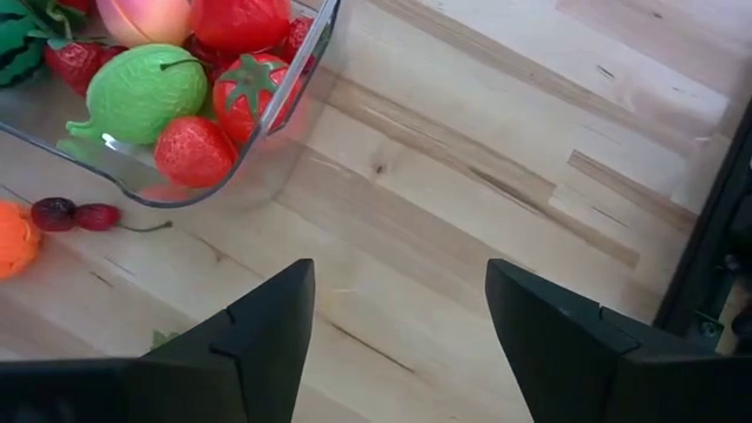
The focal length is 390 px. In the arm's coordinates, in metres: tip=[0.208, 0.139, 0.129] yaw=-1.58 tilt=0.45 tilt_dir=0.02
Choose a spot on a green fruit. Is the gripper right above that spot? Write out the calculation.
Green fruit: at (139, 92)
Spot straight below the gripper: (393, 259)
Gap right in the picture ~ -0.144 m
Gap up in the picture ~ 0.094 m
Picture right, in the arm's axes = (cos(yaw), sin(yaw)) = (cos(-1.58), sin(-1.58)) = (-0.009, -1.000)
Picture up, in the arm's axes = (-sin(yaw), cos(yaw)) = (1.000, -0.009)
Move = gap right * picture right + gap up * picture up = -0.144 * (-0.009, -1.000) + 0.094 * (1.000, -0.009) = (0.095, 0.143) m
Target = tip + move = (0.208, 0.139) + (0.095, 0.143) = (0.303, 0.282) m
Distance to move = sqrt(0.095**2 + 0.143**2) = 0.172 m
Lined up (within 0.02 m)? 0.172 >= 0.02, so no
